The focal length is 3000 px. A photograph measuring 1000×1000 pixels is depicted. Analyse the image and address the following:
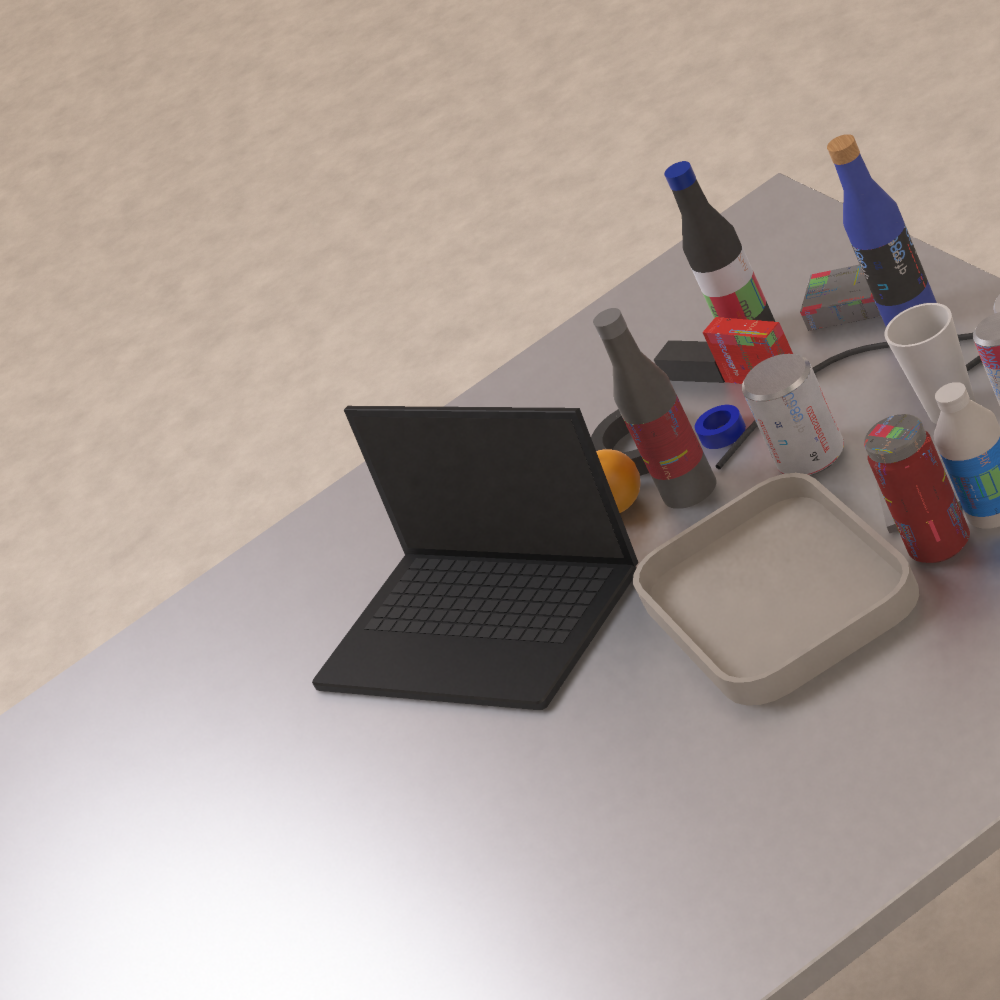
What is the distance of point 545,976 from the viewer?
8.698 feet

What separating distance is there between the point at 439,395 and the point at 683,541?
6.369 ft

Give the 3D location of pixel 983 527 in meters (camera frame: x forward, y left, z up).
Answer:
(2.890, -0.466, -0.026)

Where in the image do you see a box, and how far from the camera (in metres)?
(743,345), 3.208 metres

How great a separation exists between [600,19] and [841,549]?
3.00 meters

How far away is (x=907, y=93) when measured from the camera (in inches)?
200.21

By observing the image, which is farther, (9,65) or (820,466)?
(9,65)

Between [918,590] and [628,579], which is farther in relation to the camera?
[628,579]

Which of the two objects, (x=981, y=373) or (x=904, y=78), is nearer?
(x=981, y=373)

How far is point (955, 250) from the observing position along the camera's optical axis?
4647 mm

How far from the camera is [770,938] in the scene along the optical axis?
8.440ft

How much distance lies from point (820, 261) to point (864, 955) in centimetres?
82.6

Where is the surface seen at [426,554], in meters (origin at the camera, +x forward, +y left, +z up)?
(3.228, 0.079, -0.059)

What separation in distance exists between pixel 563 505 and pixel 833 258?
0.52 metres

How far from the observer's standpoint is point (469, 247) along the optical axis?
529.4cm

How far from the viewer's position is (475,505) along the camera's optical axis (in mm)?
3137

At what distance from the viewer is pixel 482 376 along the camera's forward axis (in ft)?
16.19

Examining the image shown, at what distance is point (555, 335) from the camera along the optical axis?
3.50m
